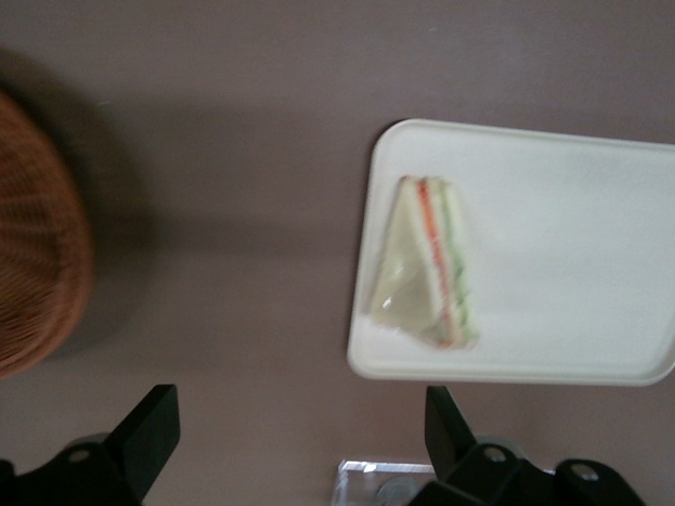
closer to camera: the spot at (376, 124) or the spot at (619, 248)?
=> spot at (376, 124)
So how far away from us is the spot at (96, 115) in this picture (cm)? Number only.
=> 34.1
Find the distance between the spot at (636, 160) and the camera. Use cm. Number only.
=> 38.8
